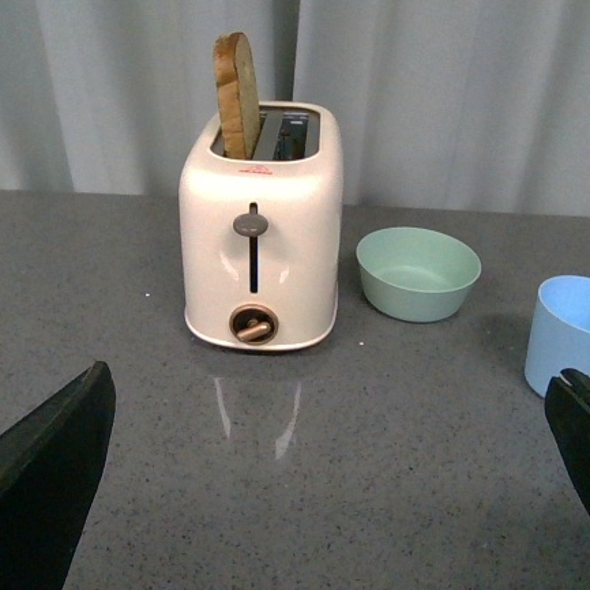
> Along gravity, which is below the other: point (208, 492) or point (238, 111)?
Point (208, 492) is lower.
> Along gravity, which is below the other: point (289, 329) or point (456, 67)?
Point (289, 329) is lower.
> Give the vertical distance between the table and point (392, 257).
Its height is 1.8 cm.
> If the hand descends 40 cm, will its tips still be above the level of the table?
nope
